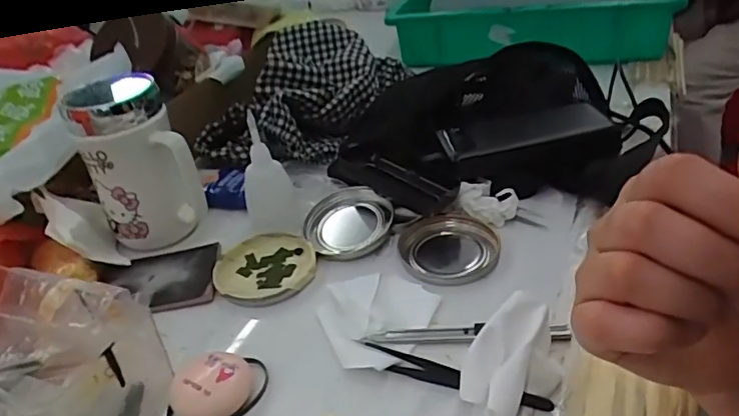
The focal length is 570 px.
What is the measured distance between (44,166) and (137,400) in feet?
0.722

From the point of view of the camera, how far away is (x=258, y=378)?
367 mm

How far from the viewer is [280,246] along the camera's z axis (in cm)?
48.3

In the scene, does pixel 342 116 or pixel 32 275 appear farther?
pixel 342 116

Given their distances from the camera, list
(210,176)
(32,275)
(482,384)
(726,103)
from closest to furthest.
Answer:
(482,384) → (32,275) → (210,176) → (726,103)

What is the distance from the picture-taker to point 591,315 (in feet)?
0.657

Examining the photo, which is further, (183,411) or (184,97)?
(184,97)

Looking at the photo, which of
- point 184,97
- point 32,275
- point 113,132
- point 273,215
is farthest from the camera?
point 184,97

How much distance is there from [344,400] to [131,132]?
0.835 ft

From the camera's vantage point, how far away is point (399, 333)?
1.258ft

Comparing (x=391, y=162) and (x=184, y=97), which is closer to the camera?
(x=391, y=162)

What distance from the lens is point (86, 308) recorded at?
356 millimetres

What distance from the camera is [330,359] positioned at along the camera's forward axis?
0.373m

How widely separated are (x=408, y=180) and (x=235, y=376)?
0.235 meters

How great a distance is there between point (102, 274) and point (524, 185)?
0.356 metres

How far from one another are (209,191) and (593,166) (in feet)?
1.152

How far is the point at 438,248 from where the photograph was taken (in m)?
0.475

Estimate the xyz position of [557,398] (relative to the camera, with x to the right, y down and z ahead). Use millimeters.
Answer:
(109, 111, 331)

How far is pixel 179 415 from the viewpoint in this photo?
13.37 inches

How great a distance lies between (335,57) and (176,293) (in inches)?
13.48

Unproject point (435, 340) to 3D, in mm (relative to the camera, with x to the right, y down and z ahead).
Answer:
(43, 88, 378)

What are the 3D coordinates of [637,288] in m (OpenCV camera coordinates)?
(0.089, 0.027, 0.190)

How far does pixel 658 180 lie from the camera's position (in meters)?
0.191
